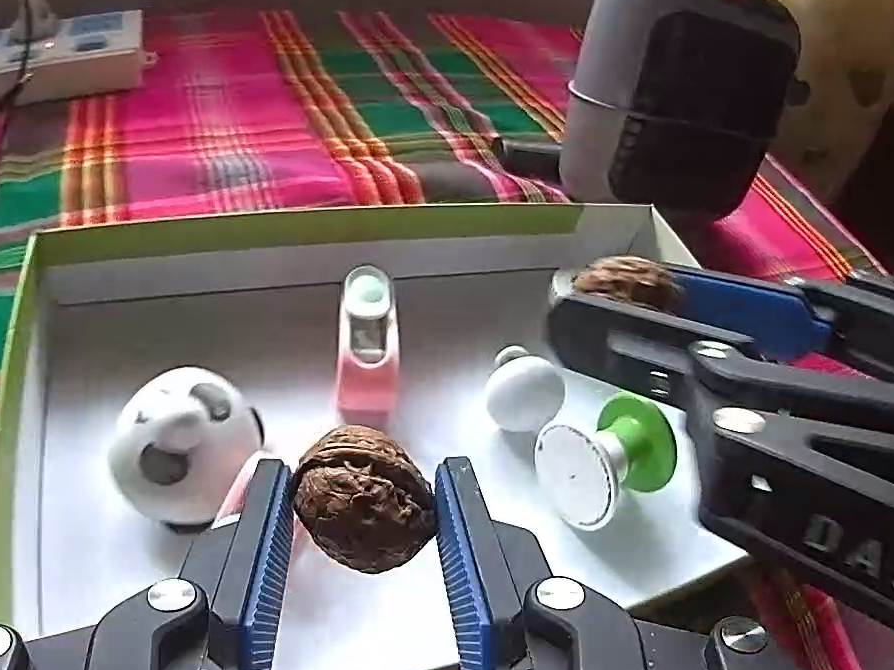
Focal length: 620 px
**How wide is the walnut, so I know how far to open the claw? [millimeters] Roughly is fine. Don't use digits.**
twenty-four millimetres

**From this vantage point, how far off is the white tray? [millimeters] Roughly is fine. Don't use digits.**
two hundred seven millimetres

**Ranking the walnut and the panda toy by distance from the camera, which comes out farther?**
the panda toy

